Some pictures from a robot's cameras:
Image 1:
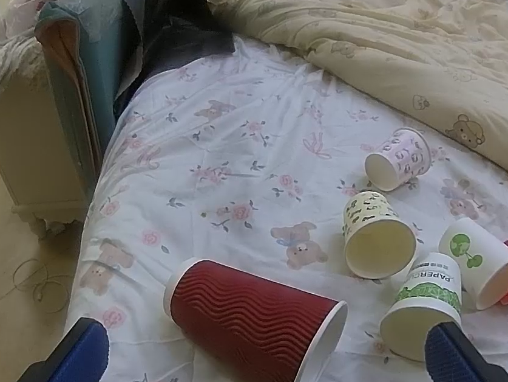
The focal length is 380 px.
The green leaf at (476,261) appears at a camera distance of 32.2 cm.
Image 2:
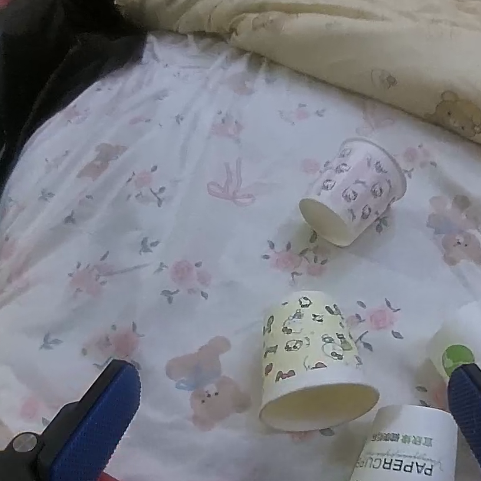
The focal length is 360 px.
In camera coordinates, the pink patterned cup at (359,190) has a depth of 26.7 cm.
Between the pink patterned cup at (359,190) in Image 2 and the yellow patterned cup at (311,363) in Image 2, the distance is 14.1 cm.
